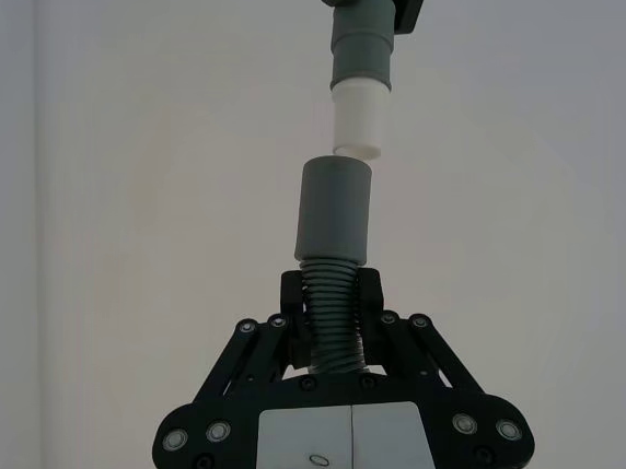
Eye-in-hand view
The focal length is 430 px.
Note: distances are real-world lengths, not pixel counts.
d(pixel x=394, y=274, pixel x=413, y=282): 2 centimeters.
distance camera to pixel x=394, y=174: 50 centimeters.
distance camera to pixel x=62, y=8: 46 centimeters.
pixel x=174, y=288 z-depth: 49 centimeters.
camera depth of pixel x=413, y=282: 50 centimeters.
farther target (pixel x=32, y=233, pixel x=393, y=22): Pixel x=32, y=233.
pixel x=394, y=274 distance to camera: 50 centimeters.
